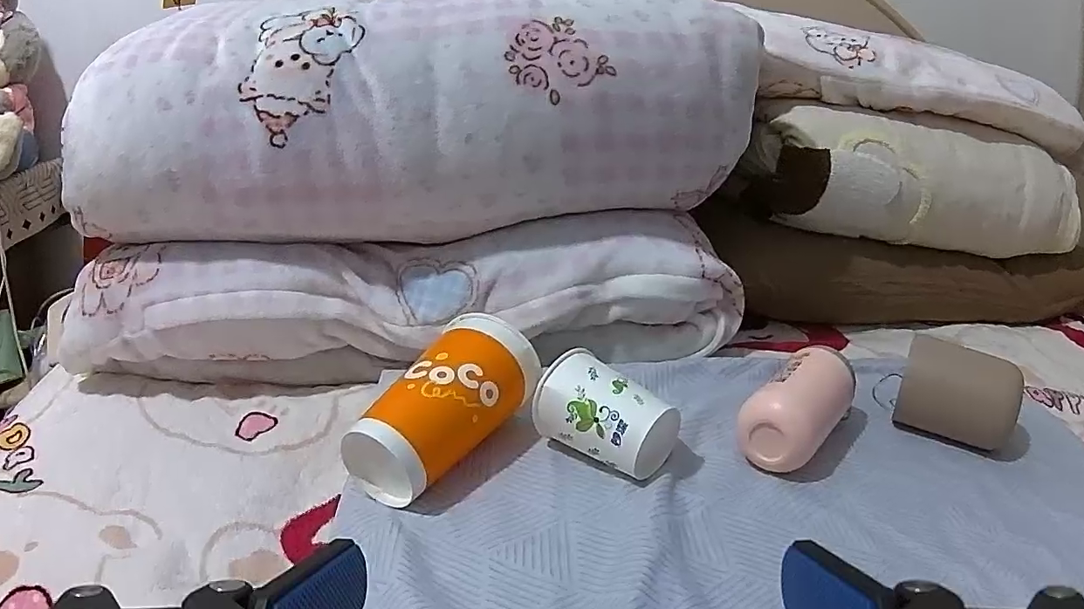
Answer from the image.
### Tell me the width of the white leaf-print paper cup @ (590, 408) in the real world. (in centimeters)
Around 5.6 cm.

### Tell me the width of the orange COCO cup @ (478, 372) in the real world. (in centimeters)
Around 6.6 cm.

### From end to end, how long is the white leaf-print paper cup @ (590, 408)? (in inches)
Around 3.8 in.

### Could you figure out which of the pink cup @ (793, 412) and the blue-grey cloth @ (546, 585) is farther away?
The pink cup.

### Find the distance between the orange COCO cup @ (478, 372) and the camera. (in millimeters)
Around 421 mm.

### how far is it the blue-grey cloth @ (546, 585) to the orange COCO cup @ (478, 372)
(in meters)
Around 0.149 m.

